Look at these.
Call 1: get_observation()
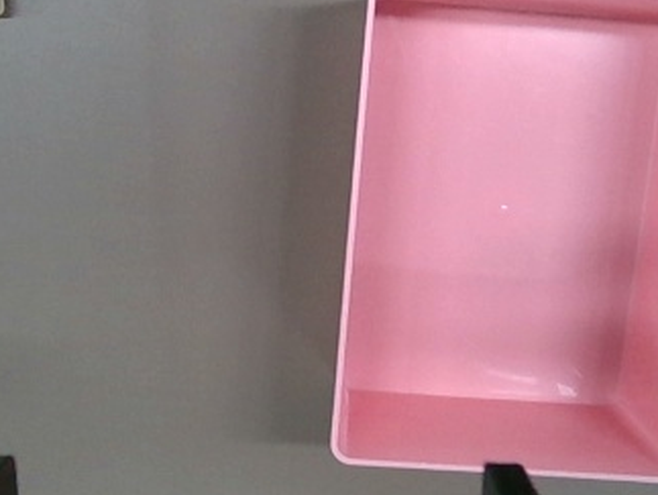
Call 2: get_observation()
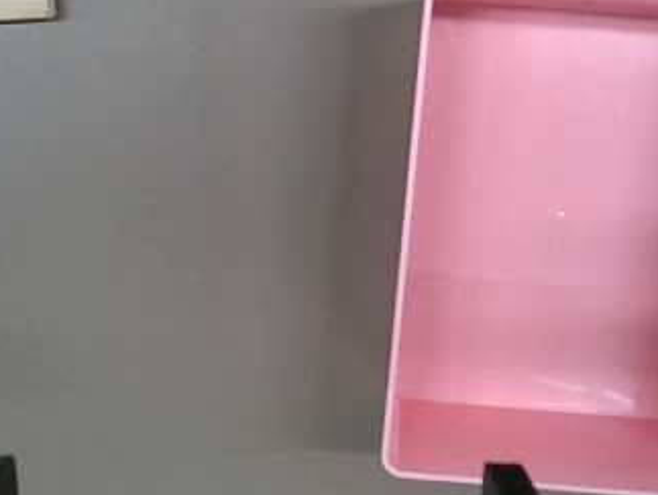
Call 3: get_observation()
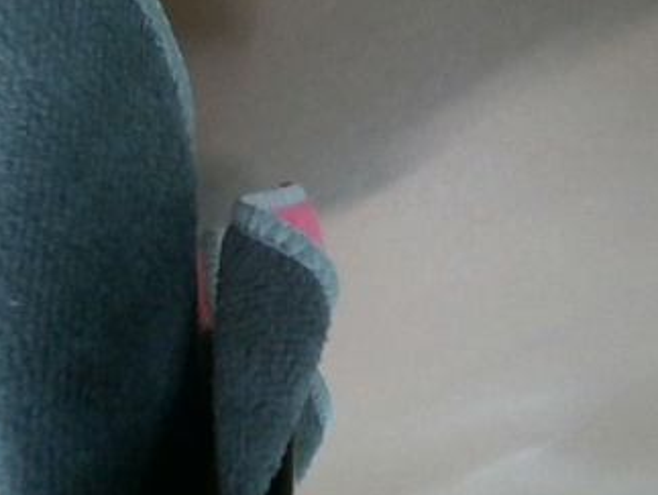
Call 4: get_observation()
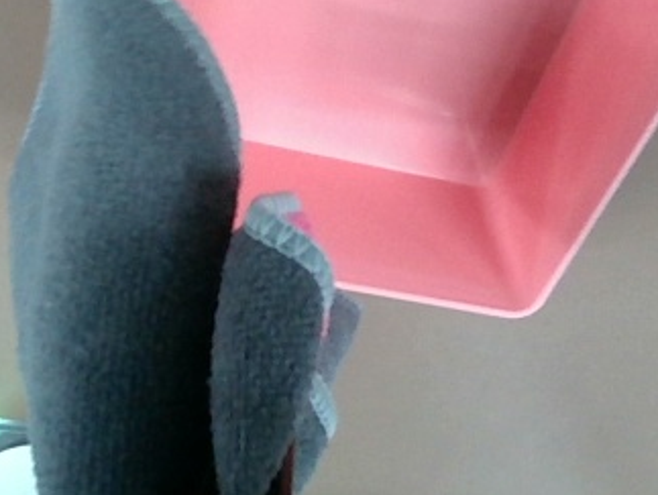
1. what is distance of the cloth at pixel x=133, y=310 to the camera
14.6 cm or so.
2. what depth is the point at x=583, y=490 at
I'd say 75.6 cm.
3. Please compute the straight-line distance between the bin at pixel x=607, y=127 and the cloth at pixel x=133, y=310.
Straight line: 30.1 cm.
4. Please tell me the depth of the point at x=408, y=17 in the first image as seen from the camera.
Estimated at 56.6 cm.
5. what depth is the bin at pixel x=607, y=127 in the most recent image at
38.3 cm from the camera.
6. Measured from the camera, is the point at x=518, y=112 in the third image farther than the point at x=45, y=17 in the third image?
yes
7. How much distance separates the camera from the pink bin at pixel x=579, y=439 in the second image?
I'd say 58.0 cm.
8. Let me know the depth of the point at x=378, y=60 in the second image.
Roughly 55.9 cm.
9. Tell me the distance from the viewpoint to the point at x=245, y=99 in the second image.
Maybe 56.7 cm.
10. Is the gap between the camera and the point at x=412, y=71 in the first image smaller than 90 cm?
yes
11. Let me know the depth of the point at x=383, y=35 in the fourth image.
42.7 cm.
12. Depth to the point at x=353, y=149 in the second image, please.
Approximately 57.4 cm.
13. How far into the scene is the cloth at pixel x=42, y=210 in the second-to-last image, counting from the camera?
Estimated at 13.9 cm.
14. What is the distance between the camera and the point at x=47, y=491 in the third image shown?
13.6 cm from the camera.
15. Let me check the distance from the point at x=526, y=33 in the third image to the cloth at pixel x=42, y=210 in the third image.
It's about 13.6 cm.
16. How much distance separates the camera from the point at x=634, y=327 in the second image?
About 60.3 cm from the camera.
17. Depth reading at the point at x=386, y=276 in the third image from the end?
That's 59.6 cm.
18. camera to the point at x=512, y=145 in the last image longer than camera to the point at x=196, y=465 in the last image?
yes
